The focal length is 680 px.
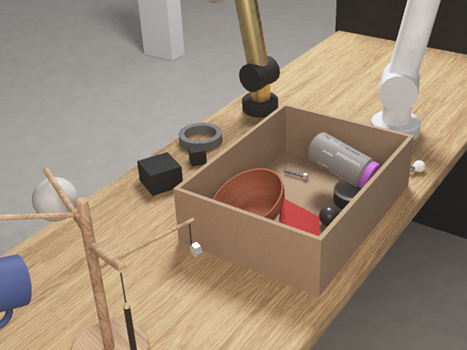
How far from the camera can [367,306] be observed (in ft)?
6.728

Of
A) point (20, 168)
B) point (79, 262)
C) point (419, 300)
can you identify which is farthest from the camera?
point (20, 168)

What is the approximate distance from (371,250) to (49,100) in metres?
2.453

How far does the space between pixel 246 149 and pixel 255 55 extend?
1.124 feet

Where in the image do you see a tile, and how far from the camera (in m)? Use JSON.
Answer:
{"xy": [299, 218], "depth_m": 1.268}

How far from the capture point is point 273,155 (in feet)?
5.005

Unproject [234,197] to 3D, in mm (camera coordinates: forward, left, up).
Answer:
(1329, -2, -43)

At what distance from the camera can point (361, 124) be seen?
55.89 inches

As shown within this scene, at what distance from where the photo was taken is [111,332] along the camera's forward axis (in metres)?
1.040

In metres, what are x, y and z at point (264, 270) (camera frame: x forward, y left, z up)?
(1.204, -0.055, -0.169)

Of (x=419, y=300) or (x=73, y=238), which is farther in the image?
(x=419, y=300)

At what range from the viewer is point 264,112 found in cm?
171.3

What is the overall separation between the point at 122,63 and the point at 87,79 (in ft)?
0.834

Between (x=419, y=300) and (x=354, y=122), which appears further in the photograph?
(x=419, y=300)

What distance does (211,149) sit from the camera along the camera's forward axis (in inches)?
62.67

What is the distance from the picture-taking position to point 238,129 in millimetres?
1675

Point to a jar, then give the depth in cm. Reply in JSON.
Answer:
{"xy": [341, 160], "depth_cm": 133.9}

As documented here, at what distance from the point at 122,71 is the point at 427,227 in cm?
193.0

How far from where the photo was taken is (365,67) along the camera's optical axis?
1.962 m
